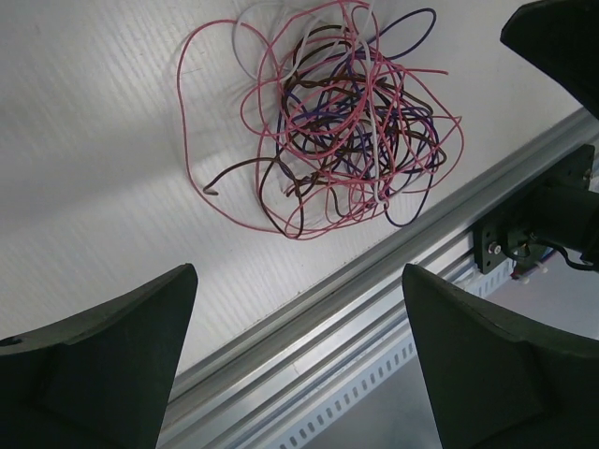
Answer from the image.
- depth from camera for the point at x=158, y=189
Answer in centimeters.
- 20.2 centimeters
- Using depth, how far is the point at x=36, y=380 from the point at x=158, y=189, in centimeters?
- 15.2 centimeters
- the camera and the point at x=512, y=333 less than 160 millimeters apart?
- Yep
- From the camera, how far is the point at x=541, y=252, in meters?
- 0.449 meters
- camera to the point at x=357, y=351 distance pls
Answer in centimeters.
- 34.8 centimeters
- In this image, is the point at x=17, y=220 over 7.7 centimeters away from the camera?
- Yep
